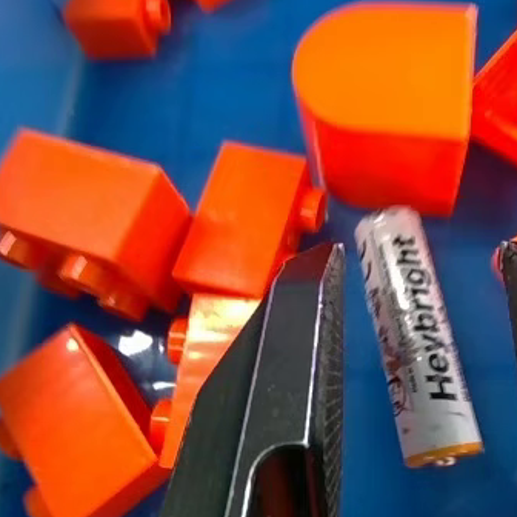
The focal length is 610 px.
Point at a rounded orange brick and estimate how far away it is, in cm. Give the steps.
Location: (386, 99)
Endpoints: (297, 101), (472, 111)
Size in the image = sqrt((472 - 297)**2 + (111 - 101)**2) = 175 px
Physical size ~ 3.6 cm
Distance from the camera = focal length * physical size / size in the image = 610 * 3.6 / 175 = 12.5 cm
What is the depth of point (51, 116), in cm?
16.4
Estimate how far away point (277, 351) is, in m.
0.070
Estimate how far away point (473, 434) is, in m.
0.117
